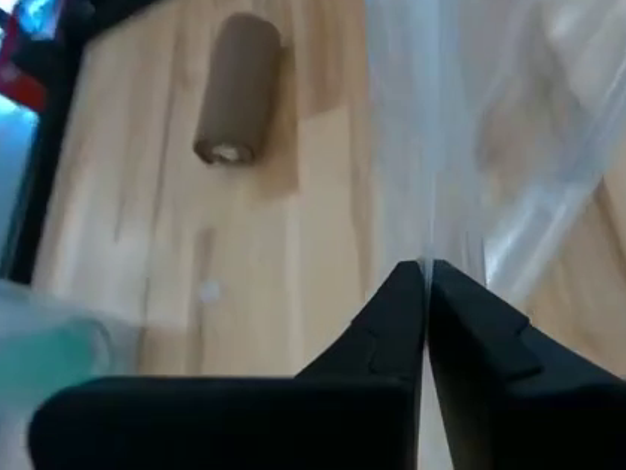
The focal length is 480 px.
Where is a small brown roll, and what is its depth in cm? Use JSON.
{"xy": [243, 61], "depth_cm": 33.2}
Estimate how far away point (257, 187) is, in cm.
32.5
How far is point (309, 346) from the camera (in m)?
0.259
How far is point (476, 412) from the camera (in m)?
0.067
